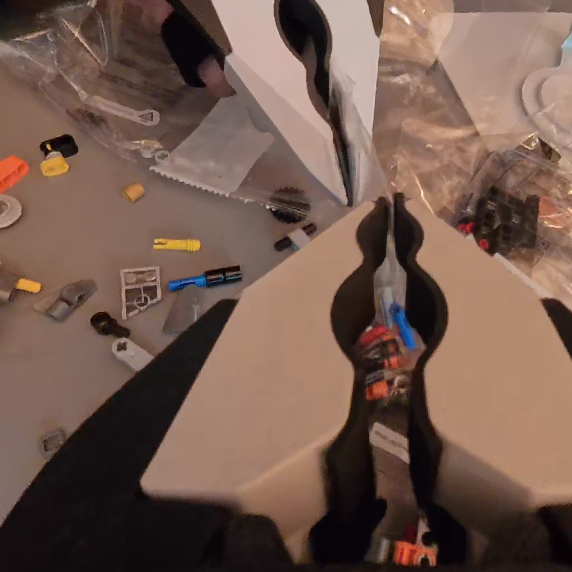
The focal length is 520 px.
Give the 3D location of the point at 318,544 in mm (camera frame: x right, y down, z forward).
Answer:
(14, 88, 186)

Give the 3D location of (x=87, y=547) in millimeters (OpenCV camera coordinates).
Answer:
(-21, 29, 65)

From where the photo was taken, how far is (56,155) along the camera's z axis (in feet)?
0.92

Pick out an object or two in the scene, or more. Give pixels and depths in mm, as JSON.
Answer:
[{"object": "bag", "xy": [386, 354], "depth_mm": 223}]

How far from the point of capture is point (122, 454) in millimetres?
75

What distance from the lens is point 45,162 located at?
277mm

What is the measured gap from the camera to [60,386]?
235mm

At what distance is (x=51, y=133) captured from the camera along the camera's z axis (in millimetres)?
293

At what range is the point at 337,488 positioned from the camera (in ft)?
0.25

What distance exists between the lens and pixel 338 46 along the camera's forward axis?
185 mm

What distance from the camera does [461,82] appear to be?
335 millimetres
